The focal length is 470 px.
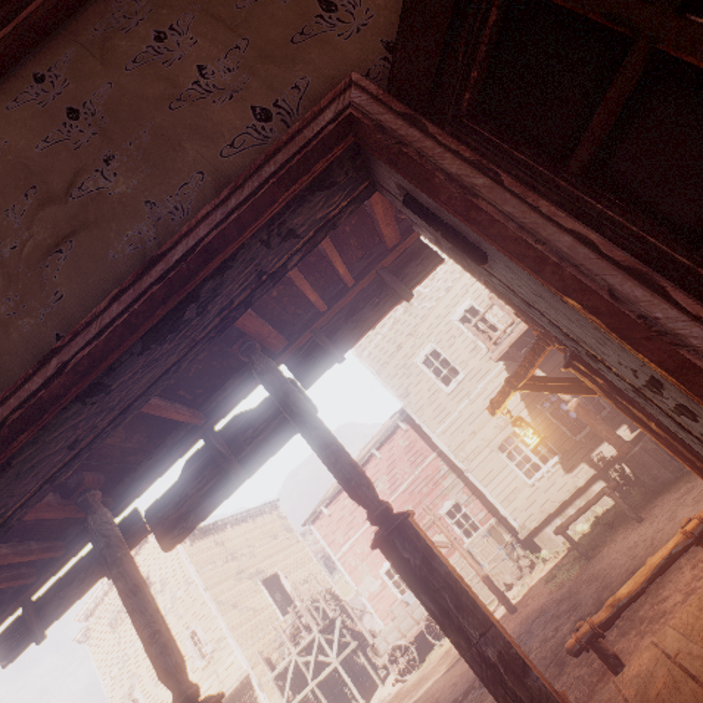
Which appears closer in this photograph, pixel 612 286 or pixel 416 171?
pixel 612 286

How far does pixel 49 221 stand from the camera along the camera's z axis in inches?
61.9

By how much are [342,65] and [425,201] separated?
56 centimetres

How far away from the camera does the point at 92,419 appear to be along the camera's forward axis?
1.40 m

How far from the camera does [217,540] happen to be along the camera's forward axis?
26019mm

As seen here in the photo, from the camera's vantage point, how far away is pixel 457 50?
102 cm

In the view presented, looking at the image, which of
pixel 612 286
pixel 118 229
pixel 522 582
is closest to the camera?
pixel 612 286

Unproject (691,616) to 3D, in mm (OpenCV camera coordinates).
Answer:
(2182, 1693, 3112)

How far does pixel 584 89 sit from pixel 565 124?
0.38ft

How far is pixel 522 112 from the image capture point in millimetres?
1207

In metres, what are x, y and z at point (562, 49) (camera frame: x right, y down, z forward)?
(0.56, -0.81, 1.23)

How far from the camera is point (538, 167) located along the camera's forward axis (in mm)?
1021

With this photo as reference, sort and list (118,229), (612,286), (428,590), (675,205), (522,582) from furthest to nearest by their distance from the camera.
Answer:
1. (522,582)
2. (428,590)
3. (118,229)
4. (675,205)
5. (612,286)

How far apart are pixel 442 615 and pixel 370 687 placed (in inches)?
1000

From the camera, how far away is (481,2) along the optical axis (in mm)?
933

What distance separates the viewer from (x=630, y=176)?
1.08 meters

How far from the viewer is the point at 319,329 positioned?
4864mm

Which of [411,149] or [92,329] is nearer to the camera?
[411,149]

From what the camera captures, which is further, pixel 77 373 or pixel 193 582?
pixel 193 582

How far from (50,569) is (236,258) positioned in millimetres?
5076

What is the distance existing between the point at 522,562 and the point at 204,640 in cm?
1631

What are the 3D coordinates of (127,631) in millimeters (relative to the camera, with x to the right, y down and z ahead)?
(-12010, 14945, 25911)

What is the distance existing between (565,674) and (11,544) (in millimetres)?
7322
